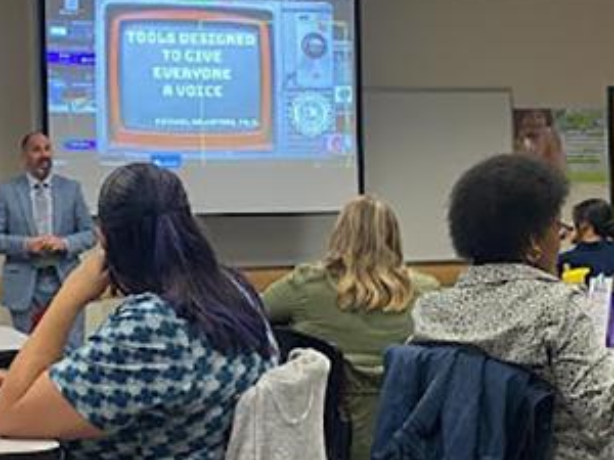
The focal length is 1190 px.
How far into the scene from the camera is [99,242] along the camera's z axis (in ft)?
6.74

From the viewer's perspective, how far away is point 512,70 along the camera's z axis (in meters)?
7.48

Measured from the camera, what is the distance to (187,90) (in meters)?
6.40

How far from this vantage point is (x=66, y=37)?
613 cm

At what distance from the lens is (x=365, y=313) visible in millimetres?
3296

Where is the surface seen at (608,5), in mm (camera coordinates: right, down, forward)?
(1877, -1406, 7694)

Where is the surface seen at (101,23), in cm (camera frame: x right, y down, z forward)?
(-108, -109, 621)

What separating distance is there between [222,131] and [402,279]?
323 centimetres

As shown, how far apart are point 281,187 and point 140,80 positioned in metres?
0.98

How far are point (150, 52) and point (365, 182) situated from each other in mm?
1492

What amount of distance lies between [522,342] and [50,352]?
92cm

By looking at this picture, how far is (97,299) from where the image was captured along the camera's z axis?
6.75 ft

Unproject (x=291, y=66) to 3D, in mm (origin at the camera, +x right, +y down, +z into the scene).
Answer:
(-86, -896, 6568)

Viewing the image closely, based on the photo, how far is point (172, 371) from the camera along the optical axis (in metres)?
1.84

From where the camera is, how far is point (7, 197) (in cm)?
563

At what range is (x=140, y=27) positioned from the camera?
20.7 ft

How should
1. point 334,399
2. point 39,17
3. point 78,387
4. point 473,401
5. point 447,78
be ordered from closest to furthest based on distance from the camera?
1. point 78,387
2. point 473,401
3. point 334,399
4. point 39,17
5. point 447,78

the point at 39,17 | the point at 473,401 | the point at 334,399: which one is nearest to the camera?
the point at 473,401

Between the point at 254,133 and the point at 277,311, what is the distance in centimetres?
329

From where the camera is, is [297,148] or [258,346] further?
[297,148]

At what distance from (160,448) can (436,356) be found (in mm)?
739

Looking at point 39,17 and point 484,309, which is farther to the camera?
point 39,17

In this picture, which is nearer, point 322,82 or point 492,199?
point 492,199
